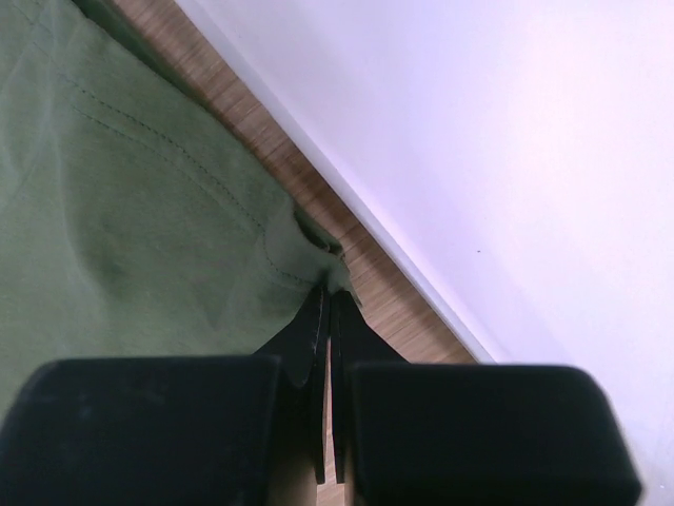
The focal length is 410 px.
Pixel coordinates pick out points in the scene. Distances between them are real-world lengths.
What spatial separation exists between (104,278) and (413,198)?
11.9 centimetres

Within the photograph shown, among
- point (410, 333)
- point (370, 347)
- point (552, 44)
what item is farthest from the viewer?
point (410, 333)

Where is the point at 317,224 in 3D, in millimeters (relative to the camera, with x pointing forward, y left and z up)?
(154, 8, 11)

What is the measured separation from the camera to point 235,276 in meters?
0.158

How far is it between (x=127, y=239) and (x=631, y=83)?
0.177 m

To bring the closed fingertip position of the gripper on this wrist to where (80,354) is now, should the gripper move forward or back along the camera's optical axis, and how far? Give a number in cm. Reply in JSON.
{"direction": "forward", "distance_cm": 2.2}

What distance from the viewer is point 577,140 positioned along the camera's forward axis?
13.0 centimetres

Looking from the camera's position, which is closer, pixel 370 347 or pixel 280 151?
pixel 370 347

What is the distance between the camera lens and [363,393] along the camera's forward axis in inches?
1.38

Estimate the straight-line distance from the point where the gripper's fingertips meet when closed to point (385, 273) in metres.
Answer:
0.026

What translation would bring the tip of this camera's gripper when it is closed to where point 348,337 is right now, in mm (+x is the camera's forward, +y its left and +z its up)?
(-50, -5, -3)

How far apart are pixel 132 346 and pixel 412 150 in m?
0.135

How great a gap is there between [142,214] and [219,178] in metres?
0.032

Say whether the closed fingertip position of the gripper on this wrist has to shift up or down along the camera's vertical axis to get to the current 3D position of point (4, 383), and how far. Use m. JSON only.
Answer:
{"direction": "down", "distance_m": 0.039}

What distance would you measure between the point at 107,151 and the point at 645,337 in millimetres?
203

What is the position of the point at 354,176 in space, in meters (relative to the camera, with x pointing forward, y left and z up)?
(0.144, -0.005, 0.026)

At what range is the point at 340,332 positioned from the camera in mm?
103

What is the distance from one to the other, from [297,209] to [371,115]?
0.042 m

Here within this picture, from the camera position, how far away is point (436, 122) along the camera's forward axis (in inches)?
5.15

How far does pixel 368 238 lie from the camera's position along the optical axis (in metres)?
0.157

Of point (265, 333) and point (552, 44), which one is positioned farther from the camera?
point (265, 333)

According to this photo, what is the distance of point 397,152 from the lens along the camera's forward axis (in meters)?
0.137

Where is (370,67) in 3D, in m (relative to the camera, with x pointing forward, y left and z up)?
(0.128, -0.010, 0.058)

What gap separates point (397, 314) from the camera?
0.166 metres

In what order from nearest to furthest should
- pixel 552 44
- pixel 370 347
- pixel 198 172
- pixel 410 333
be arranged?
1. pixel 370 347
2. pixel 552 44
3. pixel 198 172
4. pixel 410 333

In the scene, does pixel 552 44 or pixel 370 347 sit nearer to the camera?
pixel 370 347

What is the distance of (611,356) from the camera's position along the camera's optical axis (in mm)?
150
